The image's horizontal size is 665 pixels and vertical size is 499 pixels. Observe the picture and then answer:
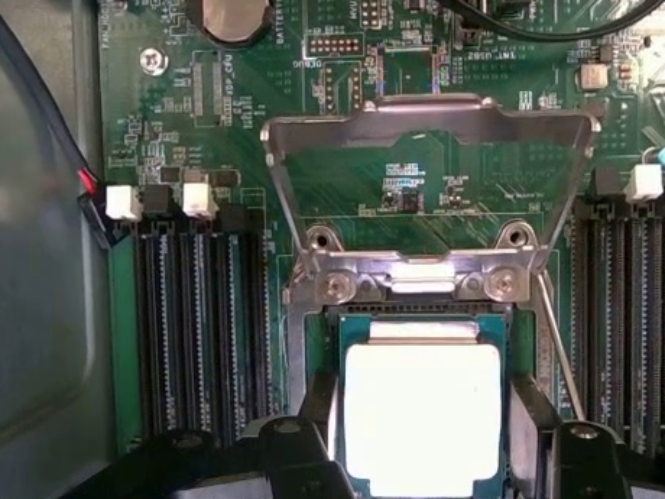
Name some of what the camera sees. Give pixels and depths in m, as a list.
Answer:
- small square cpu (422, 417): 0.153 m
- socket (412, 303): 0.158 m
- green motherboard (349, 13): 0.159 m

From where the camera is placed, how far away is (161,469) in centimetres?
9.5

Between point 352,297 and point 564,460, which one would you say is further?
point 352,297

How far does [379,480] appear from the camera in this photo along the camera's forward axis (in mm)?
156

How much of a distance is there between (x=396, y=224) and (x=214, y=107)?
62 millimetres

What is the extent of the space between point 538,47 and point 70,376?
15.7 centimetres

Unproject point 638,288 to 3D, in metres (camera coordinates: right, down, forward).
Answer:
(0.085, 0.011, 0.153)

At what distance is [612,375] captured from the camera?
156mm

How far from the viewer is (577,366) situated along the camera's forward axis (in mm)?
157

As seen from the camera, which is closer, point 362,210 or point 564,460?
point 564,460

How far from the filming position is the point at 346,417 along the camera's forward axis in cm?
15.6

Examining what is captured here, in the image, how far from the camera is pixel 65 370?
0.513ft

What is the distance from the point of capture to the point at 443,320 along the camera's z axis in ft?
0.515

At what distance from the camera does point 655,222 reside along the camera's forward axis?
0.485 feet

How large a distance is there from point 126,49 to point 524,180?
120mm

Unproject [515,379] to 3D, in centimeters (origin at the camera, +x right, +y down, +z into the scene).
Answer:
(4.9, 3.5, 15.0)

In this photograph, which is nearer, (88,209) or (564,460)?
(564,460)

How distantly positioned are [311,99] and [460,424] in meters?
0.100
